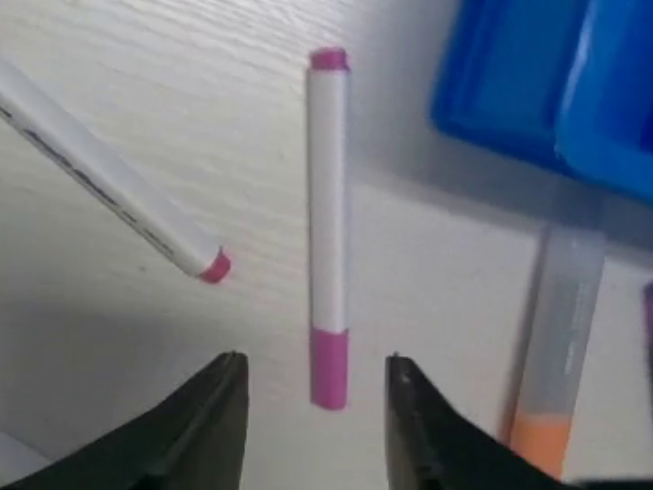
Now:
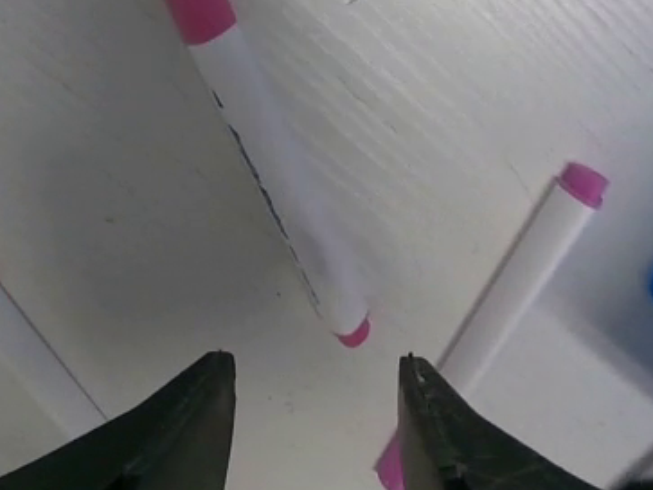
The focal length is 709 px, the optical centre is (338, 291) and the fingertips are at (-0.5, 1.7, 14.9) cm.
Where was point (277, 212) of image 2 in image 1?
[102, 190]
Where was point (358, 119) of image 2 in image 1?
[130, 90]
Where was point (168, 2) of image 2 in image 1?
out of view
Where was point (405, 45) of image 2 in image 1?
[135, 14]
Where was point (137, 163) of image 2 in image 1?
out of view
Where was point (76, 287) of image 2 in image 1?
out of view
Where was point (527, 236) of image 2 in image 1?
[313, 126]
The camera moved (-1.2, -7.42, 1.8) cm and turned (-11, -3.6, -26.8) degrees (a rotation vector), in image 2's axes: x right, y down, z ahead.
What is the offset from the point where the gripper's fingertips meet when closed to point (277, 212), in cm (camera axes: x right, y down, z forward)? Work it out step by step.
Same point in image 1: (102, 190)
Lens distortion: small
With the camera's turn undone = (102, 190) rotated by (11, 3.6, 26.8) degrees = (242, -39)
Parallax in y = -39 - 212 = -251 px
Pixels from centre = -39 - 291 = -330 px
Depth = (focal length * move down - pixels from centre * move ahead) / parallax = (709 * (-7.42) - (-330) * 1.8) / (-251) = (-5260.78 - (-594)) / (-251) = -4666.78 / (-251) = 18.6 cm
Right of the camera = (x - centre x) * depth / focal length = (277 - 338) * 18.6 / 709 = -1.6 cm
Down from the camera = (y - centre y) * depth / focal length = (212 - 291) * 18.6 / 709 = -2.1 cm
From the fingertips = (right, down, depth) - fingertips = (-1.6, -2.1, 18.6) - (-0.5, 1.7, 14.9) = (-1.1, -3.8, 3.7) cm
Between the fingers? no
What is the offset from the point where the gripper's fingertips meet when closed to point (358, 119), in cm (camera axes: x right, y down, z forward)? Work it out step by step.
Same point in image 1: (130, 90)
Lens distortion: small
With the camera's turn undone = (130, 90) rotated by (11, 3.6, 26.8) degrees = (314, -129)
Parallax in y = -129 - 119 = -248 px
Pixels from centre = -129 - 291 = -420 px
Depth = (focal length * move down - pixels from centre * move ahead) / parallax = (709 * (-7.42) - (-420) * 1.8) / (-248) = (-5260.78 - (-756)) / (-248) = -4504.78 / (-248) = 18.2 cm
Right of the camera = (x - centre x) * depth / focal length = (358 - 338) * 18.2 / 709 = 0.5 cm
Down from the camera = (y - centre y) * depth / focal length = (119 - 291) * 18.2 / 709 = -4.4 cm
From the fingertips = (right, down, depth) - fingertips = (0.5, -4.4, 18.2) - (-0.5, 1.7, 14.9) = (1.0, -6.1, 3.3) cm
Between the fingers? no
